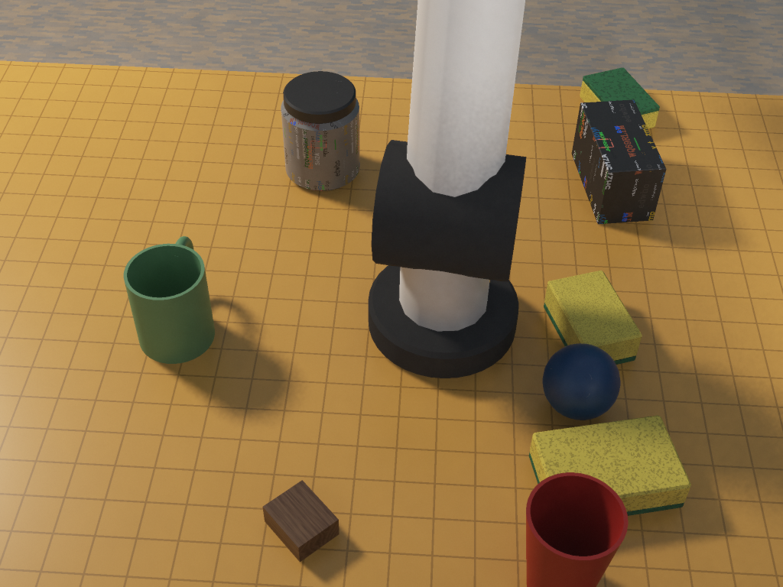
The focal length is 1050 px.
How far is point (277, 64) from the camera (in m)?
2.349
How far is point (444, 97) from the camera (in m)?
0.804
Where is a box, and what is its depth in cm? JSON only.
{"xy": [617, 161], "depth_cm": 106.2}
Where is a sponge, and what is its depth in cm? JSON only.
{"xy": [618, 461], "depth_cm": 85.6}
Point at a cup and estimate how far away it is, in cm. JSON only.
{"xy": [573, 530], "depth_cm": 80.3}
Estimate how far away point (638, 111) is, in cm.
112.1
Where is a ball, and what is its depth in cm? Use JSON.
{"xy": [581, 381], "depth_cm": 87.9}
